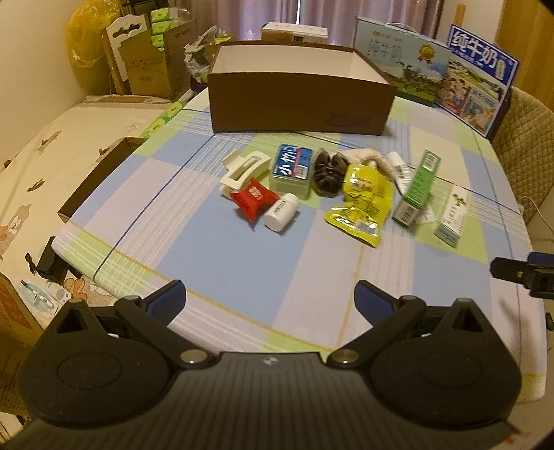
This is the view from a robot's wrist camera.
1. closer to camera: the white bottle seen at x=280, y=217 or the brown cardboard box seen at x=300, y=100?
the white bottle
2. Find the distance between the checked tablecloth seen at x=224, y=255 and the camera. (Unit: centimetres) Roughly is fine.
approximately 29 centimetres
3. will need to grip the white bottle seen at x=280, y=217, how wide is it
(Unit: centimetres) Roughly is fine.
approximately 3 centimetres
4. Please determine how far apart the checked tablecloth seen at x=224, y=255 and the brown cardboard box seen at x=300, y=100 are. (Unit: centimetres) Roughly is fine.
approximately 29 centimetres
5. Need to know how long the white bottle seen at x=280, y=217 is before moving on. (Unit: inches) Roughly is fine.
approximately 2 inches
